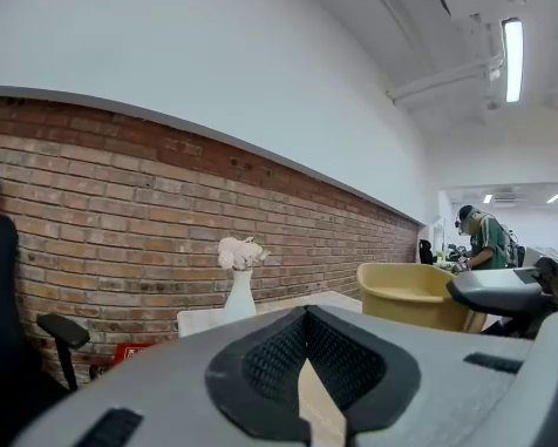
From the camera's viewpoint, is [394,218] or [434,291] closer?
[434,291]

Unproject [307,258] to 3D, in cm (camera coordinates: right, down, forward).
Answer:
(18.2, 22.8, 111.8)

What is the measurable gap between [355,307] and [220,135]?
0.981 meters

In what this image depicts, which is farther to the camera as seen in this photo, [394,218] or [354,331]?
[394,218]

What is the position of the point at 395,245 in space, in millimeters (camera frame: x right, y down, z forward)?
(1473, 293, 1956)

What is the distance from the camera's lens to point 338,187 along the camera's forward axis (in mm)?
1194

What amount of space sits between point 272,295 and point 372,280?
82.9 cm

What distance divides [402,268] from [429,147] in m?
3.861

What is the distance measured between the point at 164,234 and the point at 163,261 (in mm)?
112

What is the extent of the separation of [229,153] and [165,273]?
61.6cm

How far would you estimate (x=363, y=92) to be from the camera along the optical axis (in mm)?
1277

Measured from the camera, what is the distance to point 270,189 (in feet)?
3.155

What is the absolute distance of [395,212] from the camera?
6.003 ft

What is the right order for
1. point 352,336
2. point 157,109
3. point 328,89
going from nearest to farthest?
point 352,336, point 157,109, point 328,89

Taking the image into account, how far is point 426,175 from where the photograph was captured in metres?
2.456

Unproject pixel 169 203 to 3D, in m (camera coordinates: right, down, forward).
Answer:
(-0.461, -0.081, 0.696)

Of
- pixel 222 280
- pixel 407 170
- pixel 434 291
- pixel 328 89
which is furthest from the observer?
pixel 407 170

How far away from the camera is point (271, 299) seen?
97.2 cm

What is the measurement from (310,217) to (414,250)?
2.553 metres

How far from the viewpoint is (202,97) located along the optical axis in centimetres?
60.8

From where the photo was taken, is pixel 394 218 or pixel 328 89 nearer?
pixel 328 89

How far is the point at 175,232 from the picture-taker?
0.712m

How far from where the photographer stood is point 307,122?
3.001ft
